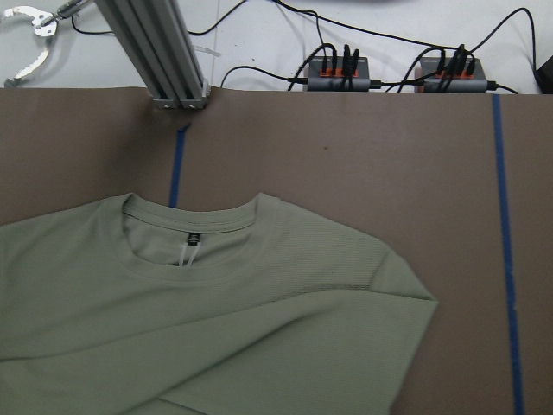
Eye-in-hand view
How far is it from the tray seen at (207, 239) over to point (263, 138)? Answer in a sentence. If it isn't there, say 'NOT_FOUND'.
NOT_FOUND
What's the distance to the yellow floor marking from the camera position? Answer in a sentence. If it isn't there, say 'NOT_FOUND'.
NOT_FOUND
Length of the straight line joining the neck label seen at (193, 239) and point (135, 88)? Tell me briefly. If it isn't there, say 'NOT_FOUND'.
Straight-line distance, the neck label seen at (193, 239) to point (135, 88): 22cm.
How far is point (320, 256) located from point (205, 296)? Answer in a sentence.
The 3D distance between point (320, 256) and point (205, 296) comes to 14cm.
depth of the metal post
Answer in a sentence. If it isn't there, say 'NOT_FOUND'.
From where the picture was taken, the metal post is about 41cm away.
